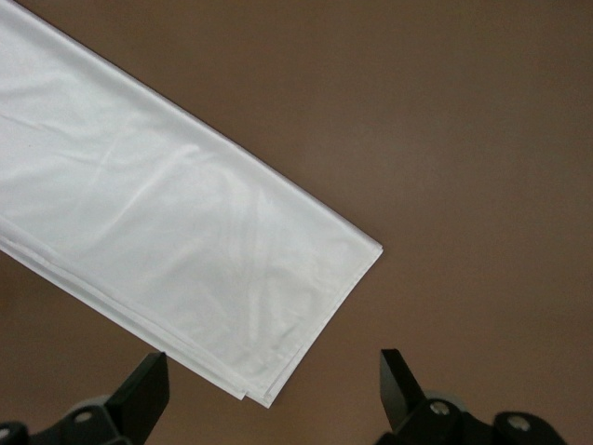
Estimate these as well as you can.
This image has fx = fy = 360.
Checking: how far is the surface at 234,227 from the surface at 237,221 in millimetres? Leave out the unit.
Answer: 12
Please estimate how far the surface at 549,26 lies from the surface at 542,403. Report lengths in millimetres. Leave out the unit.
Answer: 608
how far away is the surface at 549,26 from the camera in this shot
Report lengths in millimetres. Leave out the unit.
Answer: 542
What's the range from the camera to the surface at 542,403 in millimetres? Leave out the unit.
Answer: 599
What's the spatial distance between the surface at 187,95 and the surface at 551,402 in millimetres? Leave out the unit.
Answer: 786
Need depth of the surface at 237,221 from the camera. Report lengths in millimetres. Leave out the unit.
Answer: 581
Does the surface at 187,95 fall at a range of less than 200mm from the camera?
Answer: No
